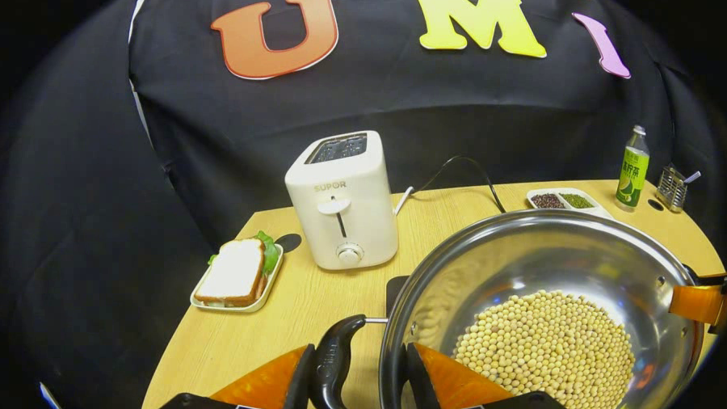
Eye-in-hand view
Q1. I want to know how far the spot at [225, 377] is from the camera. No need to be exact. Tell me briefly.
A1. 19 cm or so.

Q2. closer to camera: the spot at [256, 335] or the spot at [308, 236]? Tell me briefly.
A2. The spot at [256, 335] is closest.

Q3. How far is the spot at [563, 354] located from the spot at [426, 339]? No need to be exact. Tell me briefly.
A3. Around 12 cm, point to point.

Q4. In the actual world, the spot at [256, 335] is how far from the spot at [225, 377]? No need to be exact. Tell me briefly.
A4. Estimated: 7 cm.

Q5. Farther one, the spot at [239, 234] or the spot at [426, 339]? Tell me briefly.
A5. The farther one is the spot at [239, 234].

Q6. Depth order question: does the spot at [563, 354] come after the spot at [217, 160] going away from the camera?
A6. No

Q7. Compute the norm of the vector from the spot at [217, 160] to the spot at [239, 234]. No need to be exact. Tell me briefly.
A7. It comes to 22 cm.

